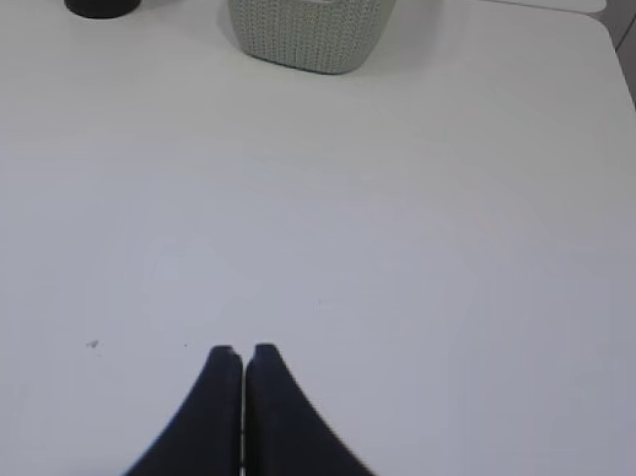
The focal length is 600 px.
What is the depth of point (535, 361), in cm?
37.2
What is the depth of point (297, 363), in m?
0.365
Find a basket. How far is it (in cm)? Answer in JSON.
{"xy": [325, 36], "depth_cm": 52.0}
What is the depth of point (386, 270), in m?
0.413
